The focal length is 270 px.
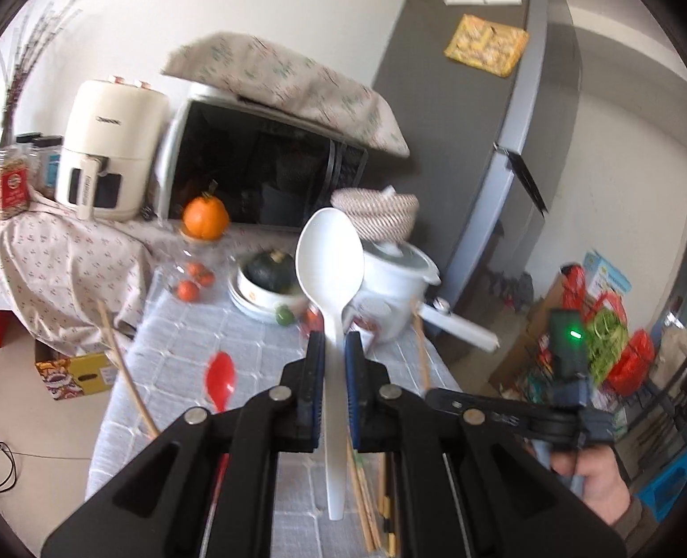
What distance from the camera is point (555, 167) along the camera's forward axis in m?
0.795

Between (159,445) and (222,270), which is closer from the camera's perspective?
(159,445)

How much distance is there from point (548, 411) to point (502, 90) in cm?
74.4

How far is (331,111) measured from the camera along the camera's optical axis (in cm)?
50.7

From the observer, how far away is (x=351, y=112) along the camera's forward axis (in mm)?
529

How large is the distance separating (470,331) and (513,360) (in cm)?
69.2

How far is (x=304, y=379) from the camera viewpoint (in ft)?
0.265

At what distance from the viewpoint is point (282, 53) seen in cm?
37.7

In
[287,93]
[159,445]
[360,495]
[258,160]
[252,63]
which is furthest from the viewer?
[258,160]

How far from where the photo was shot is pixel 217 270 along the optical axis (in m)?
0.529

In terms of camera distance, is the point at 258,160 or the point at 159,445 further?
the point at 258,160

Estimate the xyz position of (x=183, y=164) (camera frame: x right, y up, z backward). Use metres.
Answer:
(-0.293, 0.210, -0.408)

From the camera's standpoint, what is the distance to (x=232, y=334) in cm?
43.2

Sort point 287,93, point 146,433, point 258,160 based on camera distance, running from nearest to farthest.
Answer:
point 146,433 < point 287,93 < point 258,160

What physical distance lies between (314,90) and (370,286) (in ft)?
1.345

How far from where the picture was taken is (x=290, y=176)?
0.571 m

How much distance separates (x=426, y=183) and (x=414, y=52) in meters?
0.509

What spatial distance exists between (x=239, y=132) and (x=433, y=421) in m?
0.541

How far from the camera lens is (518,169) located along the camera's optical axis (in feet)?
1.818

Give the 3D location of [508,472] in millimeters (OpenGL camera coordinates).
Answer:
(43, -50, -47)

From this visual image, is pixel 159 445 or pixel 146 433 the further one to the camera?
pixel 146 433

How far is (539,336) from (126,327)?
1.362m

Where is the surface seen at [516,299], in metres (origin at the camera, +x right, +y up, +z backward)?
(1.738, -0.215, -2.347)
